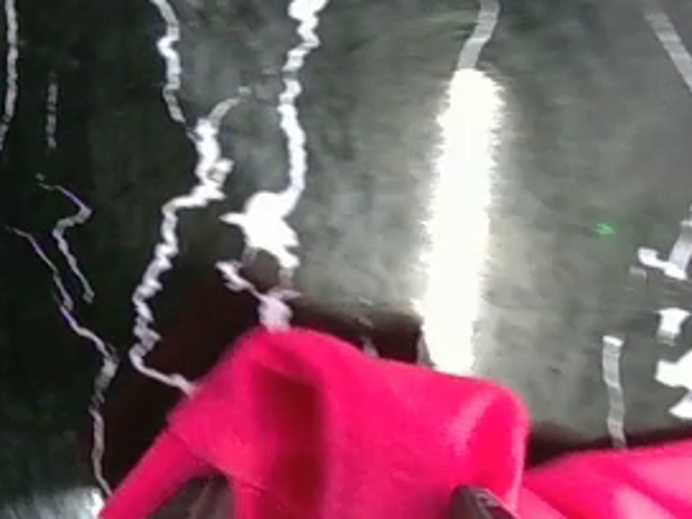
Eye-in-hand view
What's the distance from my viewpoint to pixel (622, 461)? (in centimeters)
18.6 cm.
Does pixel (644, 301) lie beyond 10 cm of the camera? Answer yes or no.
Yes.
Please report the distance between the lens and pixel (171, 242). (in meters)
0.139 m.
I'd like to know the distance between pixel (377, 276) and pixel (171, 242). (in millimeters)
33 mm.
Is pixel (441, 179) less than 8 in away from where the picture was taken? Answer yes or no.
Yes.
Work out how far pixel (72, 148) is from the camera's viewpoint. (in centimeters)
12.9 cm.
